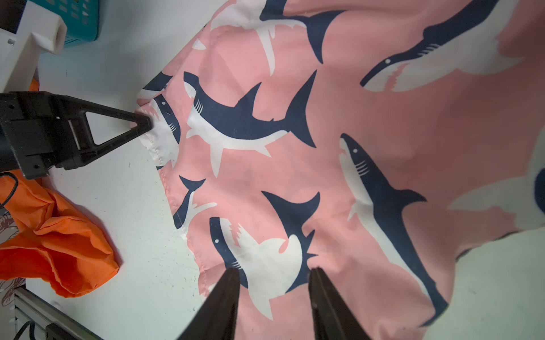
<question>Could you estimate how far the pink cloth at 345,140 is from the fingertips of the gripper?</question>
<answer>Around 0.118 m, I'd say.</answer>
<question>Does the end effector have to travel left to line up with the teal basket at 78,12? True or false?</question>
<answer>True</answer>
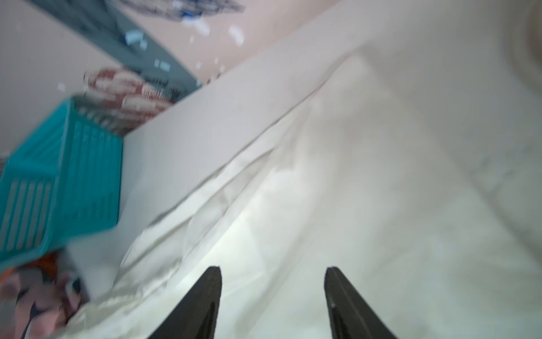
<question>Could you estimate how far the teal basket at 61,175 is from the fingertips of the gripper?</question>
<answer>Around 0.399 m, I'd say.</answer>
